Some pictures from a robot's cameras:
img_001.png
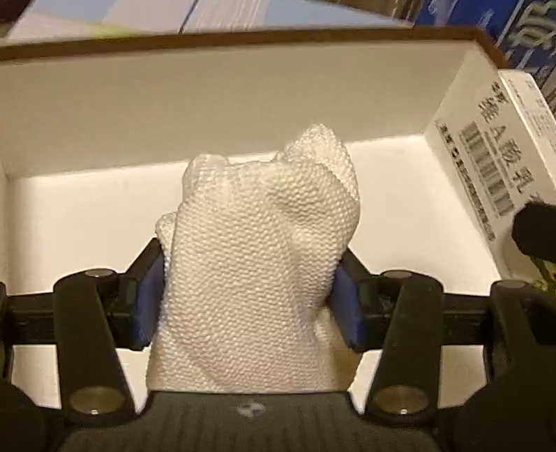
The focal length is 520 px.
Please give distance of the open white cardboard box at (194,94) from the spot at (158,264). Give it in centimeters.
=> Approx. 21cm
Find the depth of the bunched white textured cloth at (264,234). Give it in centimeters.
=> Approx. 13cm
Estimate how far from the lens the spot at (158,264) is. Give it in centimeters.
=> Approx. 12cm
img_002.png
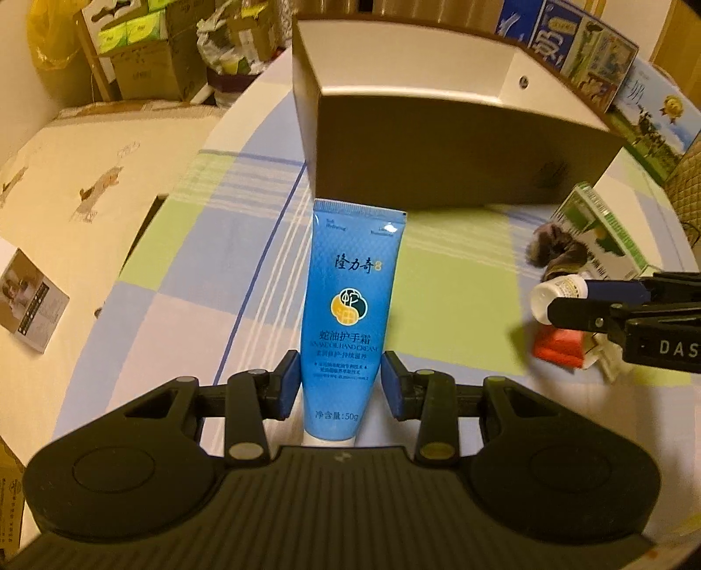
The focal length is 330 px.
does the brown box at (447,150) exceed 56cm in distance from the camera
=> No
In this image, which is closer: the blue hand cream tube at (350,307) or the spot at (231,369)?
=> The blue hand cream tube at (350,307)
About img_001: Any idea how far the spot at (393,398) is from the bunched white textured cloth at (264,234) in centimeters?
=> Approx. 7cm
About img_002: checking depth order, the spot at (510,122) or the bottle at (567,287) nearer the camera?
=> The bottle at (567,287)
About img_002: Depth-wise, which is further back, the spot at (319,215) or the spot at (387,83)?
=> The spot at (387,83)
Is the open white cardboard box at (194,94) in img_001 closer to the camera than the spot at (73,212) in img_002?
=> Yes
